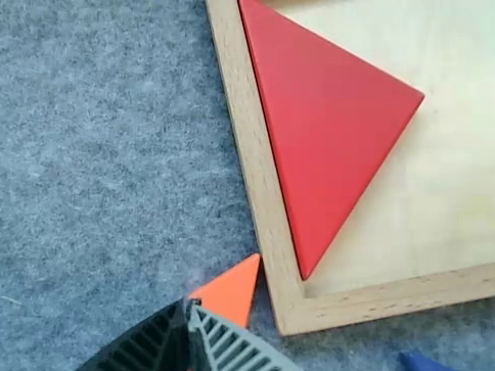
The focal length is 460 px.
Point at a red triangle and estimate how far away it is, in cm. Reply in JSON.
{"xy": [339, 112], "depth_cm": 14.0}
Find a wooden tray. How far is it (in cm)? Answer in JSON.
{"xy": [441, 230], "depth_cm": 14.1}
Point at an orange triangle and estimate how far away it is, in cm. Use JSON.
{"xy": [227, 295], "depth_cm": 13.4}
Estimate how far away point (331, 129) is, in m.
0.14
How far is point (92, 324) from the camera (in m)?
0.14
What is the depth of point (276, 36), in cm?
14.6
